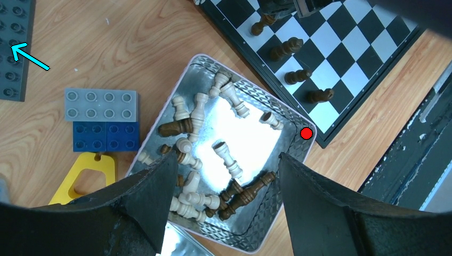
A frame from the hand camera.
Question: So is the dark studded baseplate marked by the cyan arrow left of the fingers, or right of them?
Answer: left

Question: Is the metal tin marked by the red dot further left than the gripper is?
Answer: no

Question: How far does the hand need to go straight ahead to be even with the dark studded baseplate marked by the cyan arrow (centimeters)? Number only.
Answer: 12.3

